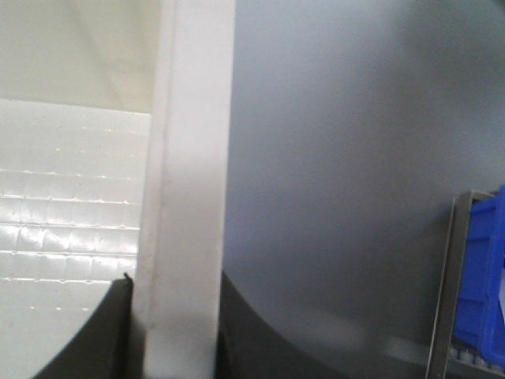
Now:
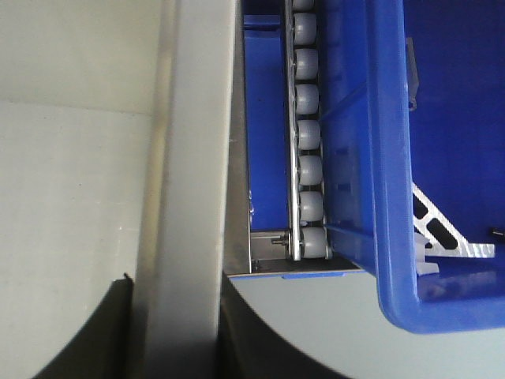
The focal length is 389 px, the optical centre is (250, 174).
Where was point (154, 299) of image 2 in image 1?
moved
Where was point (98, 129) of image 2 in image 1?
[94, 153]
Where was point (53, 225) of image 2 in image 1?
[47, 251]
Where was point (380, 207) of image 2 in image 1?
moved
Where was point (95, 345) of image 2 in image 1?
on the gripper
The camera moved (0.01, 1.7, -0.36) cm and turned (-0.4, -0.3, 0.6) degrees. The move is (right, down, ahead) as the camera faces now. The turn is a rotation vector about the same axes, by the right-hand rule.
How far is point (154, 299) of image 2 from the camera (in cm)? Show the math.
In image 1: it moved, so can't triangulate
Estimated depth ≈ 8.1 cm
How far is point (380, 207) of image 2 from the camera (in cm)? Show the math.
In image 1: it moved, so can't triangulate
Estimated depth ≈ 17.8 cm
